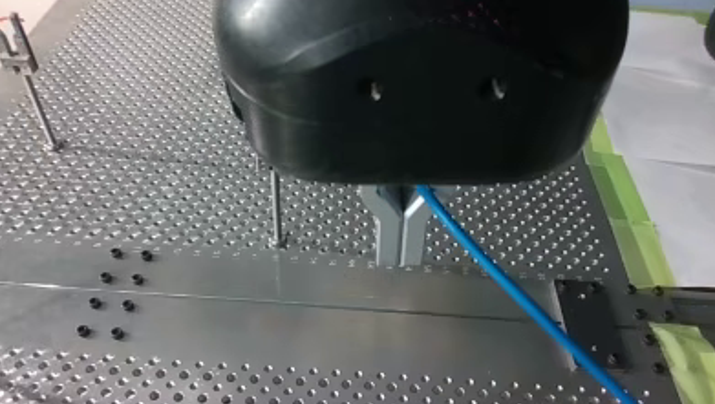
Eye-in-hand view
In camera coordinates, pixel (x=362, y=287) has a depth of 556 mm.
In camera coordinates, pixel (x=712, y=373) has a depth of 517 mm.
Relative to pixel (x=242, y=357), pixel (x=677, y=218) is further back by 169 mm.
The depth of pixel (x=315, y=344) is 507 mm.
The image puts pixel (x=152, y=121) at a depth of 711 mm.
